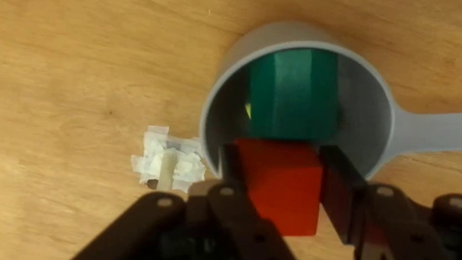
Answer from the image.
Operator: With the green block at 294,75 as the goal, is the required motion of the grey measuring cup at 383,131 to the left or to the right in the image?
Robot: left
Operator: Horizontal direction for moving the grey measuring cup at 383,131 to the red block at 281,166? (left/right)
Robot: left
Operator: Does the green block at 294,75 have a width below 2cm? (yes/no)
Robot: no
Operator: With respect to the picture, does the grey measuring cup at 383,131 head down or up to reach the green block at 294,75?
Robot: up
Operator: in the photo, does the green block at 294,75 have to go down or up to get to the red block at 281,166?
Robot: down
